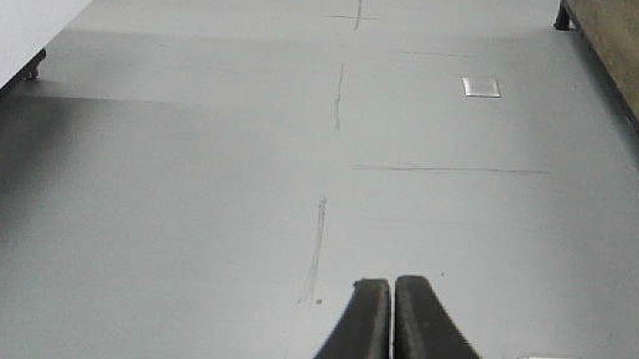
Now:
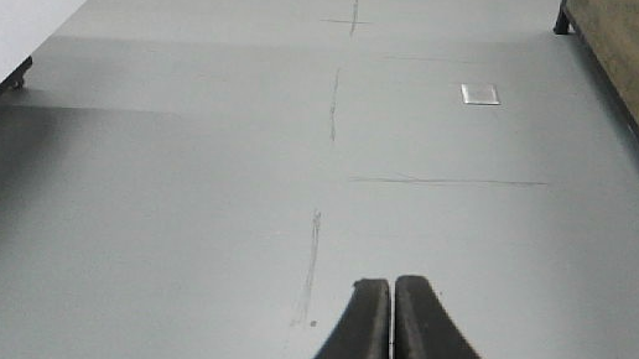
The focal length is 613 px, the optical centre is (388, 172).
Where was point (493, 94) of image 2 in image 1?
[494, 87]
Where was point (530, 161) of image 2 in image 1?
[530, 151]
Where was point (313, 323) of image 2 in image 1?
[319, 302]
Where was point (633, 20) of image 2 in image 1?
[630, 14]
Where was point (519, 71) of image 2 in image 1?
[520, 65]
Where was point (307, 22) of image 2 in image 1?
[313, 18]
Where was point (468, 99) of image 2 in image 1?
[470, 92]
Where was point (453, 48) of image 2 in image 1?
[456, 43]
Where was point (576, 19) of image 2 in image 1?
[576, 14]
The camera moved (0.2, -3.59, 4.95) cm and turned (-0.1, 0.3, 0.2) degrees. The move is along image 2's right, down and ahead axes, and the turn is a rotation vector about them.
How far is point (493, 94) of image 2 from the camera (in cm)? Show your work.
Match in image 1: (494, 87)
Lens distortion: small
With the camera's turn undone = (494, 87) rotated by (0.1, -0.3, -0.2) degrees = (490, 86)
Parallax in y = 86 − 94 = -8 px, too small to triangulate
Depth by eye ≈ 203.4 cm
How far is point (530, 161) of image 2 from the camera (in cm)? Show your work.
Match in image 1: (530, 151)
Lens distortion: small
With the camera's turn undone = (530, 151) rotated by (0.1, -0.3, -0.2) degrees = (527, 149)
Parallax in y = 149 − 161 = -12 px
Pixels from centre = 149 − 172 = -23 px
Depth = (focal length × move down − pixels from centre × move ahead) / parallax = (613 × (-3.59) − (-23) × 4.95) / (-12) = (-2200.67 − (-113.85)) / (-12) = -2086.82 / (-12) = 173.9 cm
